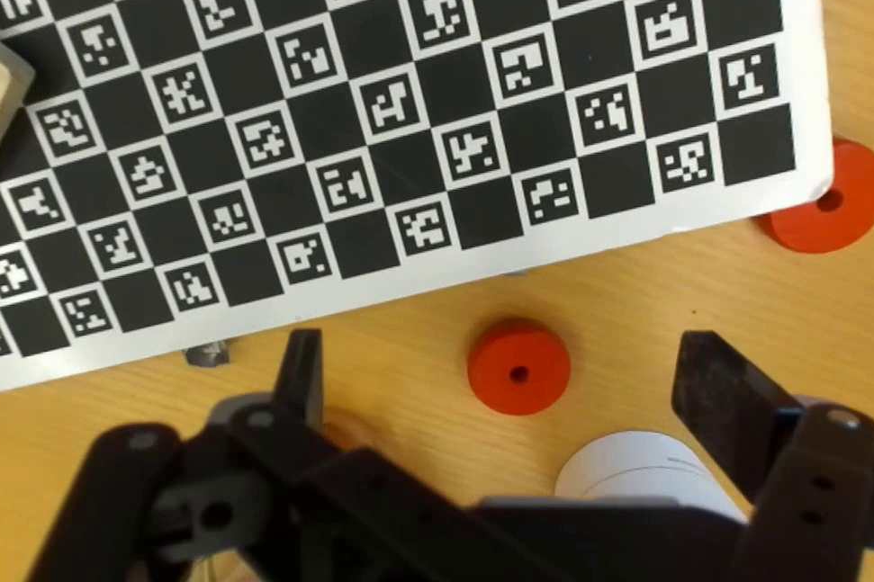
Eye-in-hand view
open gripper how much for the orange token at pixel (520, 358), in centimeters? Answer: ~3.7 cm.
